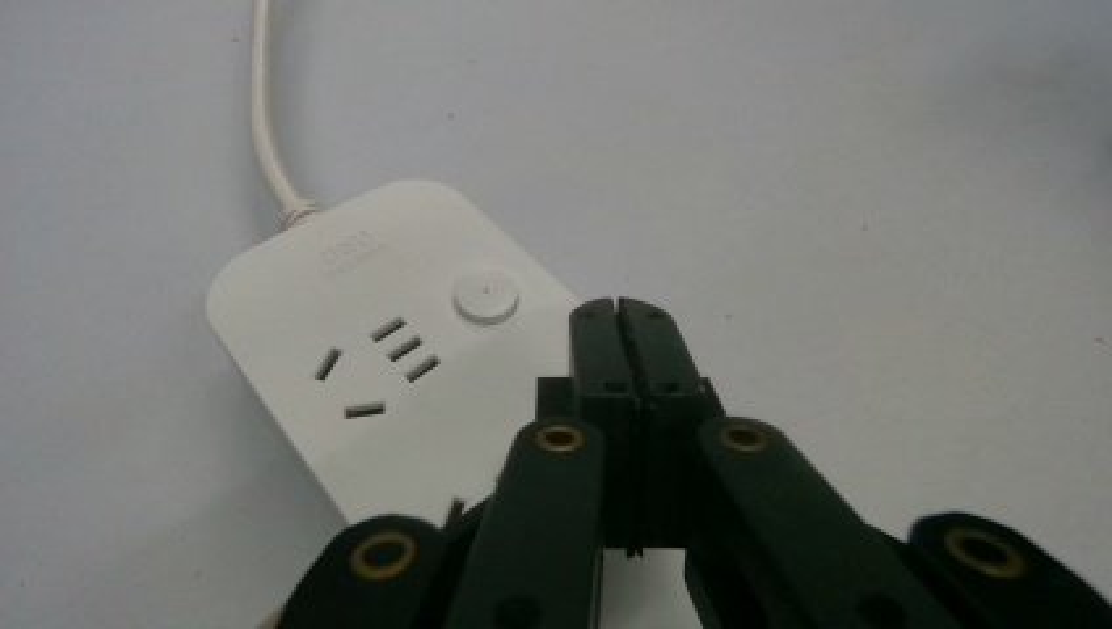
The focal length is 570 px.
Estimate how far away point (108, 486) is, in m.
0.128
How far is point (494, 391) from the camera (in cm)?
11.8
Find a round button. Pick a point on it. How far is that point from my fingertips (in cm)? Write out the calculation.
Where the fingertips would meet: at (604, 352), depth ≈ 11.4 cm
Round button: at (483, 289), depth ≈ 13.0 cm
Forward = object depth - fingertip depth = 13.0 - 11.4 = 1.6 cm
Right of the fingertips ≈ -2.6 cm
Down from the fingertips ≈ -1.3 cm
Straight-line distance = sqrt(forward^2 + right^2 + down^2) = sqrt(1.6^2 + (-2.6)^2 + (-1.3)^2) = 3.3 cm
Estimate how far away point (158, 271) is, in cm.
16.2
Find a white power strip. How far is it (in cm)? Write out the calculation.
Pixel: (386, 315)
Opposite edges: (283, 431), (528, 259)
Span in the image = sqrt((528 - 283)^2 + (431 - 259)^2) = 299 px
True span ≈ 6.5 cm
Depth = focal length * true span / span in the image = 570 * 6.5 / 299 = 12.4 cm
